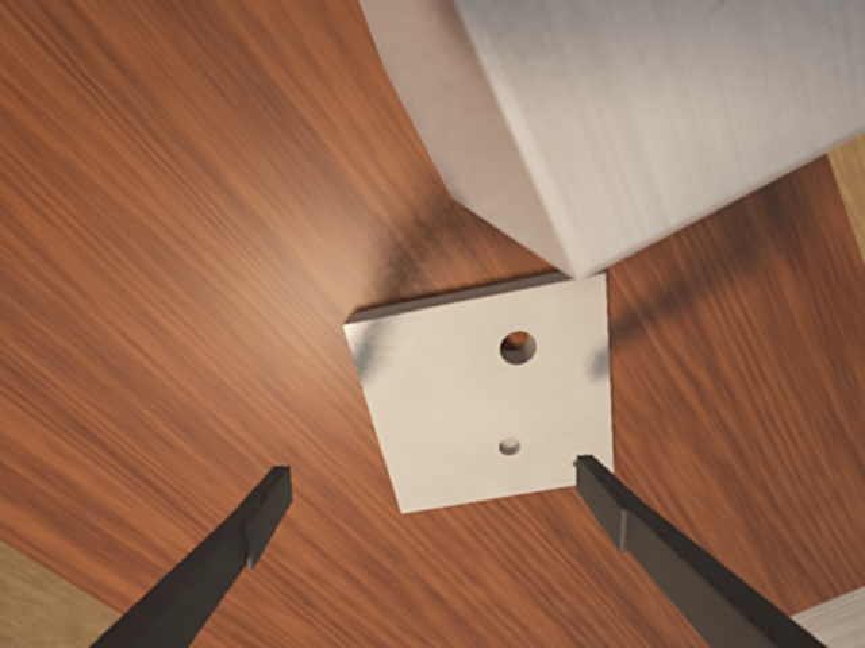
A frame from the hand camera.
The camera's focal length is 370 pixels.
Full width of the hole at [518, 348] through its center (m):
0.019
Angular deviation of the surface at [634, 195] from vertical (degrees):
90
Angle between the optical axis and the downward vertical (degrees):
21
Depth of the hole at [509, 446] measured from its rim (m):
0.007
